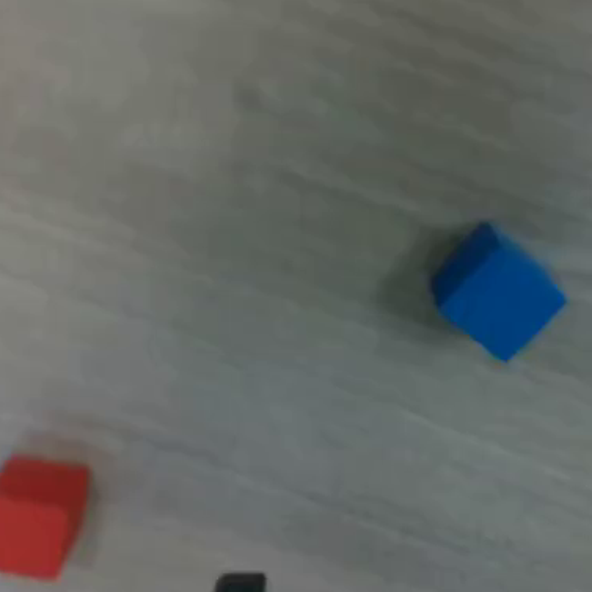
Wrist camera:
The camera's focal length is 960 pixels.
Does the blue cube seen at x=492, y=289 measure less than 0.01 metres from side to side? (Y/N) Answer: N
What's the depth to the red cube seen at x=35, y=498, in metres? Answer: Around 0.28 metres.
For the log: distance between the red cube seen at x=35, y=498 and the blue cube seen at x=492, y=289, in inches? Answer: It comes to 6 inches.
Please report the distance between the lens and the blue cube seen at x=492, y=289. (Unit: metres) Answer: Close to 0.26 metres.
